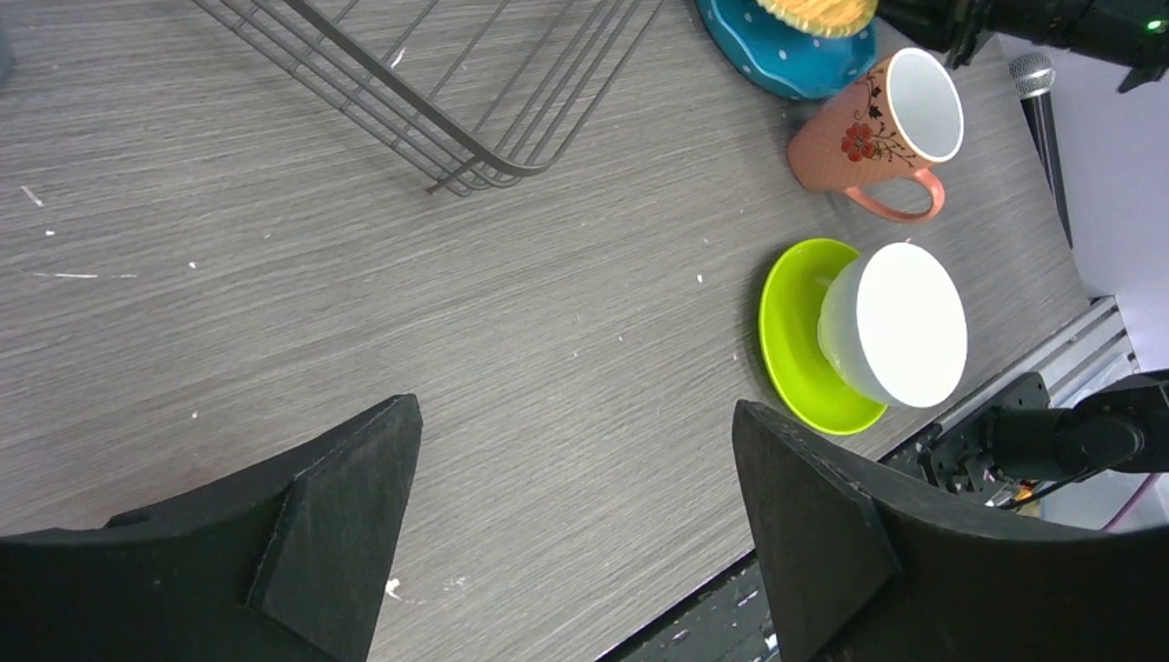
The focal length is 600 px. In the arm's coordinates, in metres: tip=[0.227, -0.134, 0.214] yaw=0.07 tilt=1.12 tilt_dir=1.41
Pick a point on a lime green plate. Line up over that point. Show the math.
Lime green plate: pixel (826, 403)
Where the gripper would land: (420, 430)
Gap right in the image ≈ 0.303 m
Gap up in the image ≈ 0.024 m
Image right, in the arm's axes = (cos(yaw), sin(yaw)) = (cos(0.07), sin(0.07)) = (0.998, 0.070)
Image up, in the arm's axes = (-sin(yaw), cos(yaw)) = (-0.070, 0.998)
Move = gap right · image right + gap up · image up = 0.303 · (0.998, 0.070) + 0.024 · (-0.070, 0.998) = (0.301, 0.045) m
Target = tip + move = (0.227, -0.134) + (0.301, 0.045) = (0.528, -0.089) m
Distance to move = √(0.301² + 0.045²) = 0.304 m
Lined up before moving (within 0.02 m)? 0.304 ≥ 0.02, so no
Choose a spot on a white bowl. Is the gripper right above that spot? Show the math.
White bowl: pixel (891, 330)
Where the gripper would land: (420, 430)
Gap right in the image ≈ 0.304 m
Gap up in the image ≈ 0.070 m
Image right, in the arm's axes = (cos(yaw), sin(yaw)) = (cos(0.07), sin(0.07)) = (0.998, 0.070)
Image up, in the arm's axes = (-sin(yaw), cos(yaw)) = (-0.070, 0.998)
Move = gap right · image right + gap up · image up = 0.304 · (0.998, 0.070) + 0.070 · (-0.070, 0.998) = (0.298, 0.091) m
Target = tip + move = (0.227, -0.134) + (0.298, 0.091) = (0.525, -0.043) m
Distance to move = √(0.298² + 0.091²) = 0.312 m
Lined up (within 0.02 m)? 0.312 ≥ 0.02, so no
